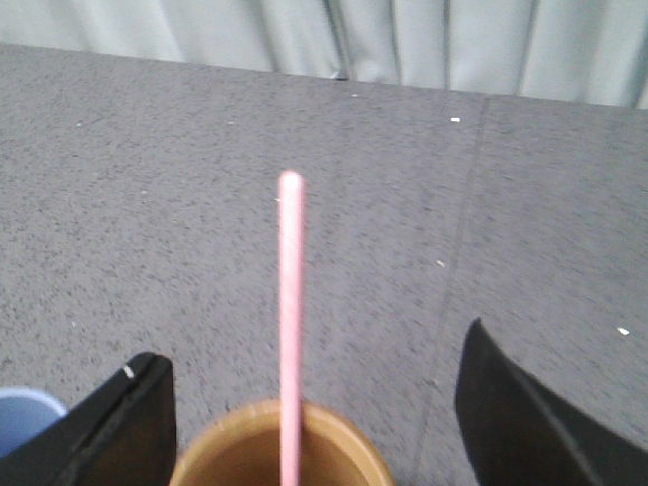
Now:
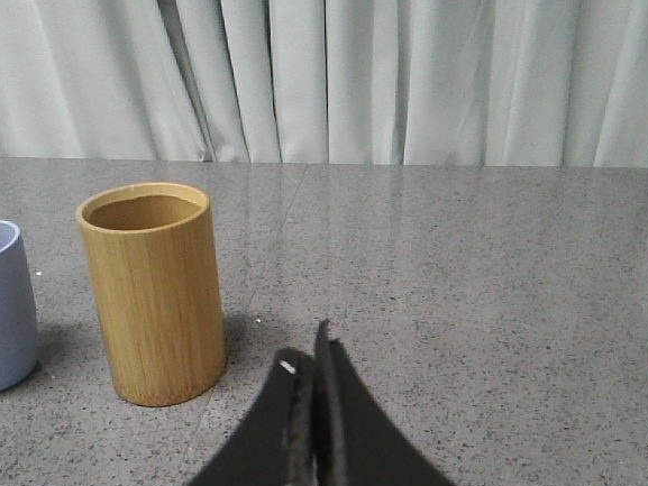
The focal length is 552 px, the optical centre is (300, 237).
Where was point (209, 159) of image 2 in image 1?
[344, 78]
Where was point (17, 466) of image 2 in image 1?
out of view
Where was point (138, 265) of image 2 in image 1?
out of view
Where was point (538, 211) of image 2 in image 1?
out of view
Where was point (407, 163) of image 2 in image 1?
[645, 105]
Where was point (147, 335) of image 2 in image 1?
out of view
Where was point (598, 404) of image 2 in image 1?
out of view
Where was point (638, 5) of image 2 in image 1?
out of view
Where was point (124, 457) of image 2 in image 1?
out of view
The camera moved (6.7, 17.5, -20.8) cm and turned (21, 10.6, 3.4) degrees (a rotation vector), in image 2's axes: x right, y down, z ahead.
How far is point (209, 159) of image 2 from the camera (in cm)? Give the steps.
Match in image 1: (344, 78)
Lens distortion: small
Without the rotation = (344, 78) rotated by (-21, -10.6, -3.4) degrees = (237, 286)
Disparity in y = 286 - 159 = 127 px
Pixels from centre = 286 - 237 = 49 px
Depth = (focal length × move down - pixels from centre × move ahead) / disparity = (552 × 17.5 - 49 × (-20.8)) / 127 = (9660 - (-1019.2)) / 127 = 10679.2 / 127 = 84.1 cm
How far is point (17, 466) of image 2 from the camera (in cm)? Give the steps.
Match in image 1: out of view, so can't triangulate
Depth by eye ≈ 33.1 cm
